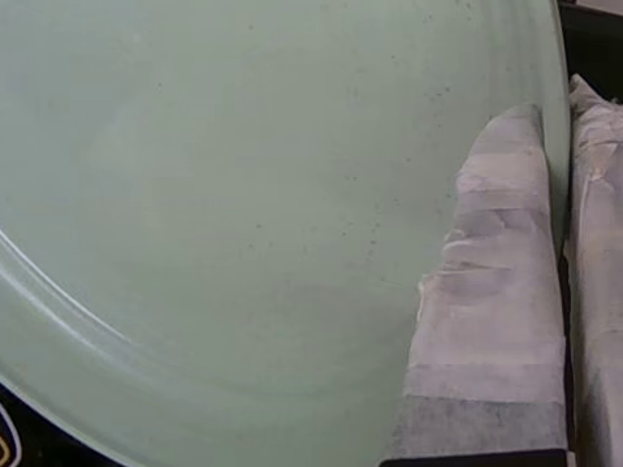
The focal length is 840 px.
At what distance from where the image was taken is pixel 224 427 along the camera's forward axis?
0.219m

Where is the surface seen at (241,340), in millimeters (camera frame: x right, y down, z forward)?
(-16, 26, 217)

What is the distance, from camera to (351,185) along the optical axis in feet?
0.583

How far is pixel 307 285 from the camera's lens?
0.655 feet

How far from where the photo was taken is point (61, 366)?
235mm

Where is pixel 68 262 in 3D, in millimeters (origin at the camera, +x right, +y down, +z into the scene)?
(-61, 7, 236)

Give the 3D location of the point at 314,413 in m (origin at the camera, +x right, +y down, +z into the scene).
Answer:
(0.002, 0.042, 0.204)

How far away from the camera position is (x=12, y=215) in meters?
0.236

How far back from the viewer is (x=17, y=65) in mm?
214

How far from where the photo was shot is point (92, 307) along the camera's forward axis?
0.779 ft

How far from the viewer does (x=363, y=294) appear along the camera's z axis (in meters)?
0.190

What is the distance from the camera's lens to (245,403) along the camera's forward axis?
218 mm
